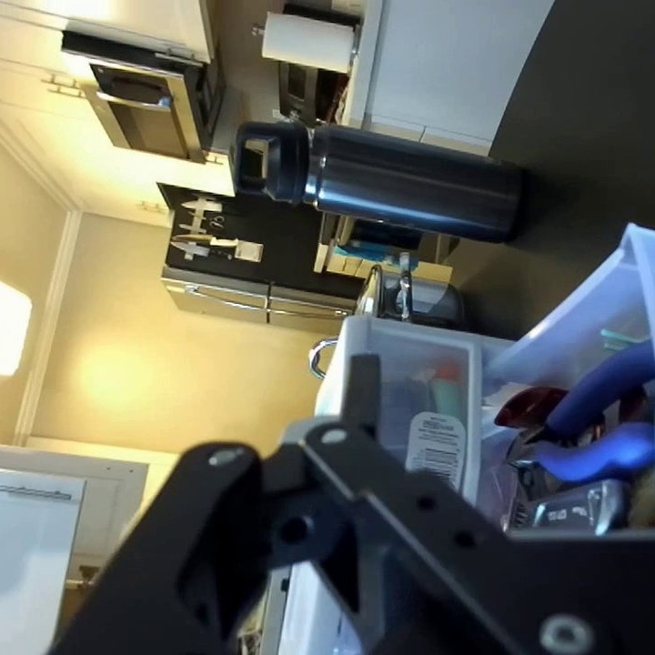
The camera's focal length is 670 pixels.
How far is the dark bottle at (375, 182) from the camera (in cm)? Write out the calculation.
Real span ≈ 8.1 cm
Edge pixels: (368, 219), (384, 136)
Span in pixels = √((384 - 368)² + (219 - 136)²) = 85 px
Depth = focal length · real span / span in pixels = 670 · 8.1 / 85 = 63.8 cm
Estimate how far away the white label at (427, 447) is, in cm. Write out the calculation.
Real span ≈ 2.7 cm
Edge pixels: (407, 445), (463, 453)
Span in pixels = √((463 - 407)² + (453 - 445)²) = 57 px
Depth = focal length · real span / span in pixels = 670 · 2.7 / 57 = 31.7 cm
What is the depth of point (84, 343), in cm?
383.4
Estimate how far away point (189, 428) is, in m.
3.85
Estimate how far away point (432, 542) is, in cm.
8.6
